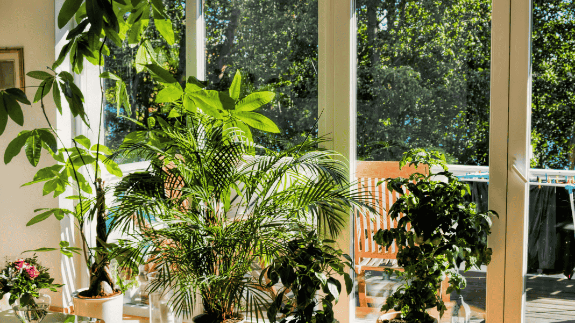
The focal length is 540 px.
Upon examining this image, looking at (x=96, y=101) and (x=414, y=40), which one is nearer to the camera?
(x=414, y=40)

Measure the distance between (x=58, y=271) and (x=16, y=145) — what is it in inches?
45.2

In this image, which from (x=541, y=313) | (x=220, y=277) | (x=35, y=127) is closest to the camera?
(x=220, y=277)

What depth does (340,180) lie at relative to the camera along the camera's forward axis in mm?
2592

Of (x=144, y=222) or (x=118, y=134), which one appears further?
(x=118, y=134)

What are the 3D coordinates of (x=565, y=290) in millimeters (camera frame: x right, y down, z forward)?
(1420, 659, 2750)

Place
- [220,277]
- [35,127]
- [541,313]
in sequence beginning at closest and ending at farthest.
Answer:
[220,277], [541,313], [35,127]

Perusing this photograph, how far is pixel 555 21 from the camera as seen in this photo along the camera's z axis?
267cm

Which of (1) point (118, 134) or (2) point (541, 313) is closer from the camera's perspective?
(2) point (541, 313)

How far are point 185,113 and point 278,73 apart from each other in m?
0.71

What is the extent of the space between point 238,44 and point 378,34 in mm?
816

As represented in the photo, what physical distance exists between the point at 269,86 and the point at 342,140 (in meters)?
0.53

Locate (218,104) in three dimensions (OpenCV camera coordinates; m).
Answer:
(-0.30, -0.24, 2.29)

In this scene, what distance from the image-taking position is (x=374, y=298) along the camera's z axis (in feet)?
9.95

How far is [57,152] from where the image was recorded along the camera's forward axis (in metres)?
3.39

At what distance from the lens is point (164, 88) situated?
243 cm

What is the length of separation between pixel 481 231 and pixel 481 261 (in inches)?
5.6

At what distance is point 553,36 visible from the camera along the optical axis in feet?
8.79

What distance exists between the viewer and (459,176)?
2.85 m

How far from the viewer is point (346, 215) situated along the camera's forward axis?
9.65ft

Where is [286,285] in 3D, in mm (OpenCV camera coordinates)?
(-4, 516, 2249)

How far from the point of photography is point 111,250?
2482mm

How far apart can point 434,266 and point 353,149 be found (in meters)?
0.78
